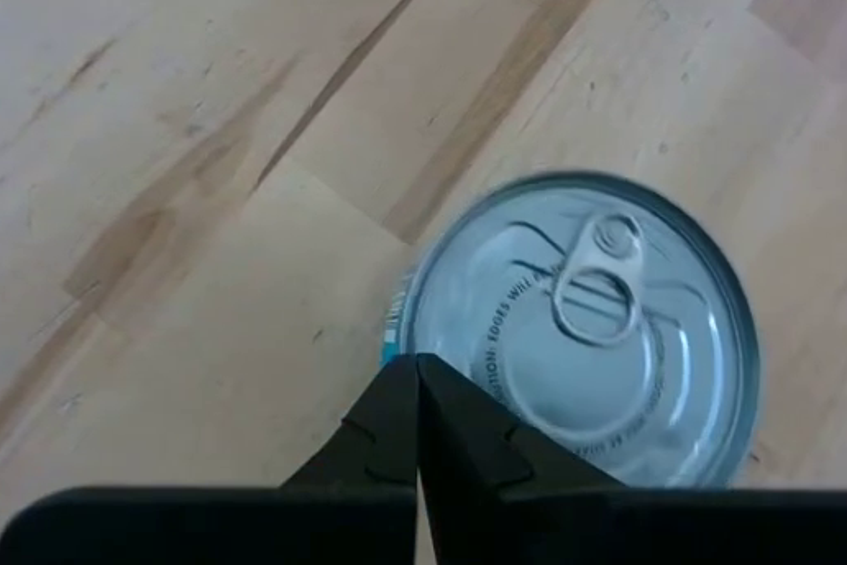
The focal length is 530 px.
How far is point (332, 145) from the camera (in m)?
0.148
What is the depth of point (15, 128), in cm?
13.7
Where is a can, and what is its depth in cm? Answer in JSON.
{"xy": [572, 298], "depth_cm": 13.3}
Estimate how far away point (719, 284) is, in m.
0.137
